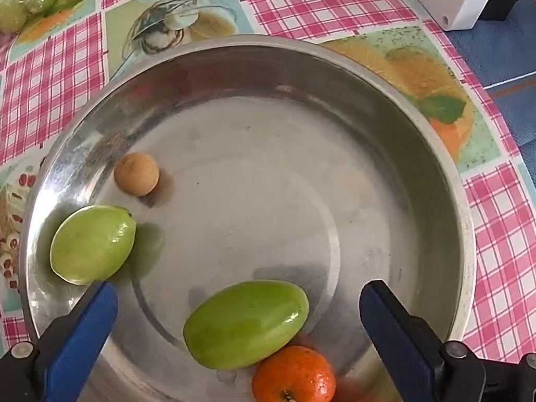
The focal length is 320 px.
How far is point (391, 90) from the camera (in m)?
0.140
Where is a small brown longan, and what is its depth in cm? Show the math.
Pixel: (136, 174)
Edge pixels: (114, 167), (161, 181)
Span in pixels = sqrt((161 - 114)^2 + (181 - 167)^2) = 49 px
Actual span ≈ 2.8 cm
Distance = focal length * actual span / span in pixels = 320 * 2.8 / 49 = 18.3 cm
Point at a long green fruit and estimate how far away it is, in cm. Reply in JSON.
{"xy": [245, 324], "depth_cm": 12.4}
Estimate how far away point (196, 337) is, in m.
0.128
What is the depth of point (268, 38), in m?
0.162
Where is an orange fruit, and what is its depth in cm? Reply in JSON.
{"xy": [292, 382], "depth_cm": 11.6}
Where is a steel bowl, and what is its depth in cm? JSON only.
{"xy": [342, 129], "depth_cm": 16.7}
